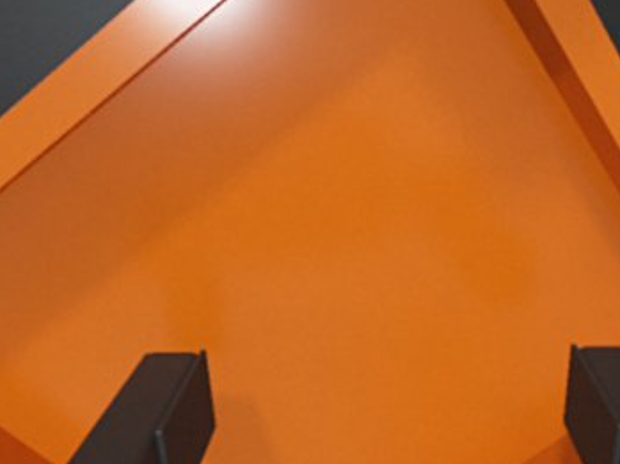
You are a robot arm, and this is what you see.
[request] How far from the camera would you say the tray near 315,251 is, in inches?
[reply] Approximately 4.8 inches.
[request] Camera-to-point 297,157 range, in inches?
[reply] Estimated at 4.5 inches.
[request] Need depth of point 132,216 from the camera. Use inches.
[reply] About 4.6 inches from the camera.
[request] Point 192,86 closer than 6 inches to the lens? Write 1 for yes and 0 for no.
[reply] 1
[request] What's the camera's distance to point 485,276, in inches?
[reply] It's 4.9 inches away.
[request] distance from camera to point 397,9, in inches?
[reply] It's about 4.1 inches away.
